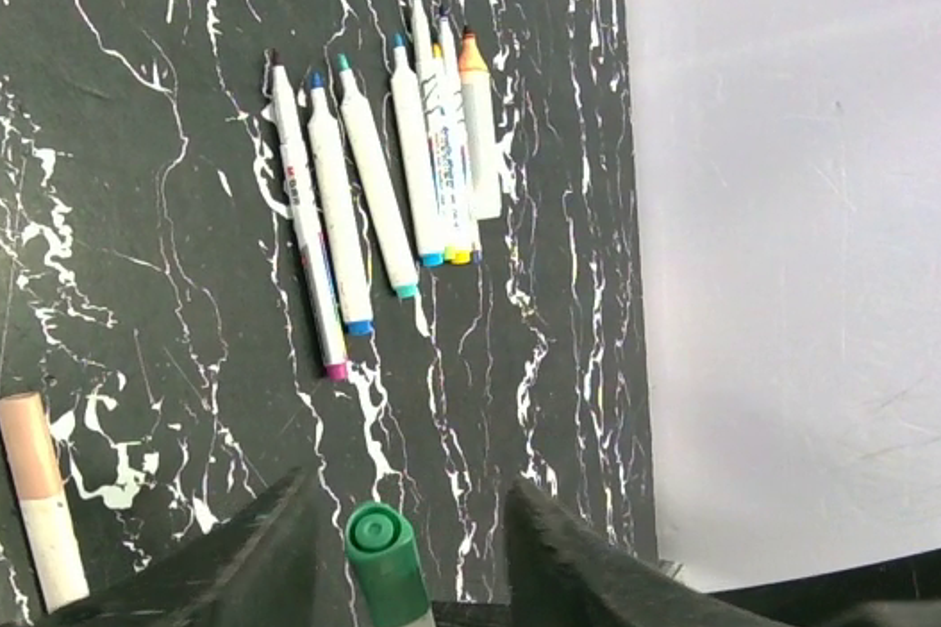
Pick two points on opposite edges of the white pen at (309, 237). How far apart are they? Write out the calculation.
Real size ~ 13.4 cm
Edge pixels: (273, 52), (337, 378)
Apparent size = sqrt((337 - 273)**2 + (378 - 52)**2) = 332 px
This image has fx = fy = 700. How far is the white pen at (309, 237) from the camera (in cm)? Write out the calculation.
Depth = focal length * real size / apparent size = 700 * 13.4 / 332 = 28.3 cm
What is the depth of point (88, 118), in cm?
22.0
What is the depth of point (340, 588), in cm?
32.5
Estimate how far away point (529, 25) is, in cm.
45.2
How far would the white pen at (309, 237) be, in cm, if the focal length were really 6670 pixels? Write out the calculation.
Depth = focal length * real size / apparent size = 6670 * 13.4 / 332 = 269.2 cm
